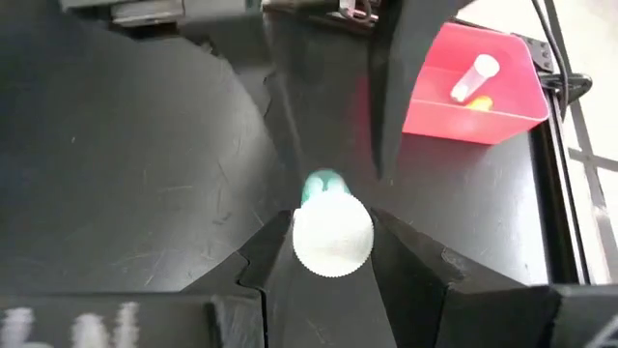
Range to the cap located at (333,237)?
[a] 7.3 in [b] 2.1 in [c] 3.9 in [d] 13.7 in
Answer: [c]
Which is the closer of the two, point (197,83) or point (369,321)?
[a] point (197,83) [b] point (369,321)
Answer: [b]
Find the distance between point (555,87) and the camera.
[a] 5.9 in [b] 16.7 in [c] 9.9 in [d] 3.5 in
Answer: [b]
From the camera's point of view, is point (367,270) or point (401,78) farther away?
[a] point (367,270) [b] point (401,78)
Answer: [a]
